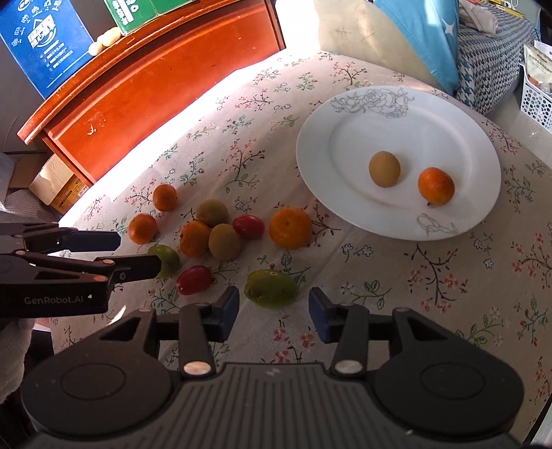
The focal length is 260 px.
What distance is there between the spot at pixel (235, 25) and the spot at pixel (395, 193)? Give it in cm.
38.8cm
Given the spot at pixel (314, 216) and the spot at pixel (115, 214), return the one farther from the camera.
The spot at pixel (115, 214)
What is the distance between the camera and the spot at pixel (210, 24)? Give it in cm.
30.8cm
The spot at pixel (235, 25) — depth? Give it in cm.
33.3cm
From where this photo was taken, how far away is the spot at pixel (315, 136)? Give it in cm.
24.5cm
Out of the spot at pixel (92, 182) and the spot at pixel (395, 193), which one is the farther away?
The spot at pixel (92, 182)
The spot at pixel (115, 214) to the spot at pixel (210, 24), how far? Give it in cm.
33.5cm
